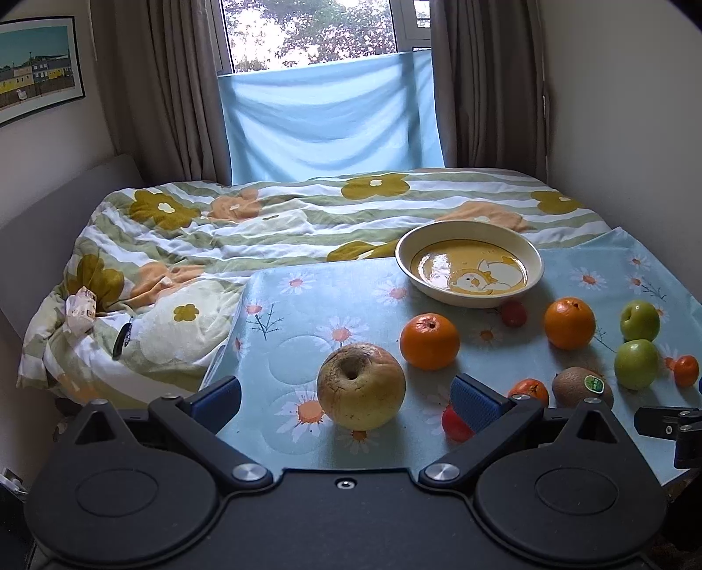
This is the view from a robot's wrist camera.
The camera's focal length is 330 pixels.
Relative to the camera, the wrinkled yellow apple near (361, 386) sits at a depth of 9 inches.
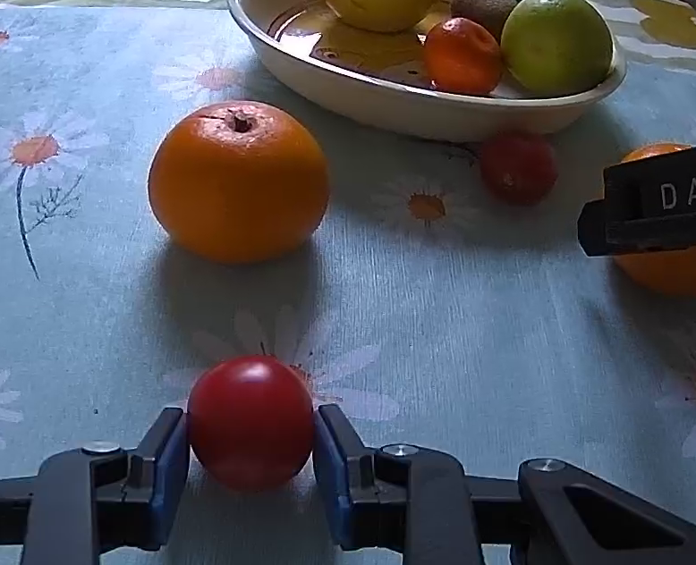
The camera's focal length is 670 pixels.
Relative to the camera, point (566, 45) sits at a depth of 11 inches.
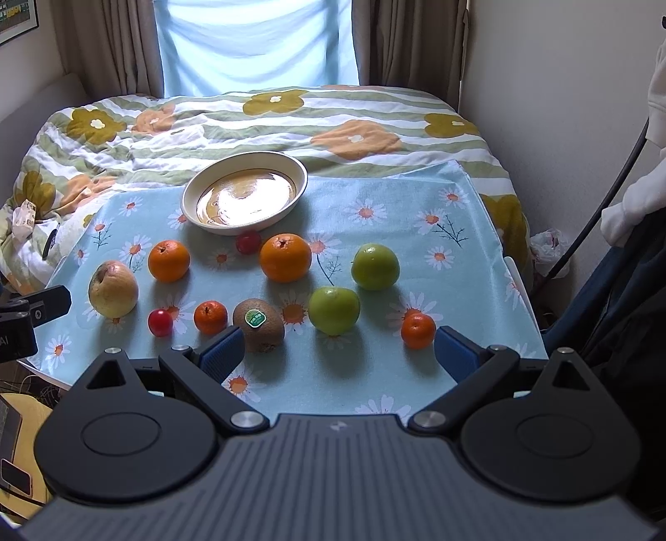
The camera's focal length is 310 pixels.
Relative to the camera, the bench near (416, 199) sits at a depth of 19 inches.
